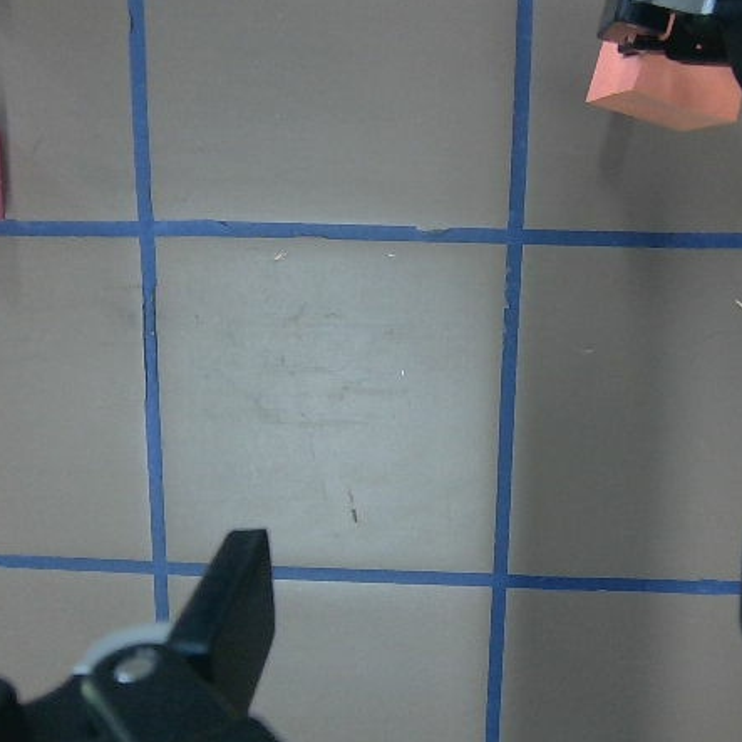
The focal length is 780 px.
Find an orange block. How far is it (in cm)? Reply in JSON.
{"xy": [679, 96], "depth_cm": 37.3}
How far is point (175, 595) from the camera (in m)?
0.56
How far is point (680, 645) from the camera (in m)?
0.55
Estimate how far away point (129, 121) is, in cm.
49.6
